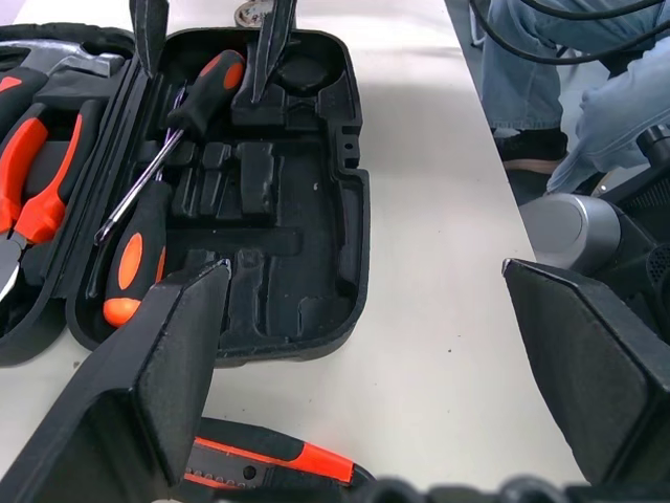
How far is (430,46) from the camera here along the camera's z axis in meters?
0.352

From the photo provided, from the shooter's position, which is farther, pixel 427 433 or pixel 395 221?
pixel 395 221

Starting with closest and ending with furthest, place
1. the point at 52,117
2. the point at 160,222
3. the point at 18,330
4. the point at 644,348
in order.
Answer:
1. the point at 644,348
2. the point at 18,330
3. the point at 160,222
4. the point at 52,117

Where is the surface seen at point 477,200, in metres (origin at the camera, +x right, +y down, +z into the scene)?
(0.090, -0.034, 0.263)

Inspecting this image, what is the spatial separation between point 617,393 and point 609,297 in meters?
0.017

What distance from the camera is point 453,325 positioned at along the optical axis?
217mm

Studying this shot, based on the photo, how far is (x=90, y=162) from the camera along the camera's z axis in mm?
229

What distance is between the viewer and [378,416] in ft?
0.630

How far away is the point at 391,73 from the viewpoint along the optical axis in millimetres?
327

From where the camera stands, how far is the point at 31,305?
0.645 feet

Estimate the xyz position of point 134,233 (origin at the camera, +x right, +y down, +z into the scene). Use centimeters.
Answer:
(-10.3, -1.1, 21.1)

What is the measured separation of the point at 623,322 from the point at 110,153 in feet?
0.835

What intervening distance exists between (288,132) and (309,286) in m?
0.111

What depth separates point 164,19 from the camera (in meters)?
0.218

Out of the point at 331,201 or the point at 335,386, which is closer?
the point at 335,386

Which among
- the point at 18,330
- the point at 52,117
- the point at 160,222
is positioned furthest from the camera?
the point at 52,117

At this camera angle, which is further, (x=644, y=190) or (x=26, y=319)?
(x=644, y=190)

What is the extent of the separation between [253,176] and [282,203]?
0.023 meters

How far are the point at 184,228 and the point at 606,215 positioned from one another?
0.374 meters

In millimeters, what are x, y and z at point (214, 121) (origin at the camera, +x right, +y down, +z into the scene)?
(-78, -86, 266)

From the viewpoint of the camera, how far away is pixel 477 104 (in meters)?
0.314

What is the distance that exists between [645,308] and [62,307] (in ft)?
1.300

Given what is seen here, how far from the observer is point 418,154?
28.2cm
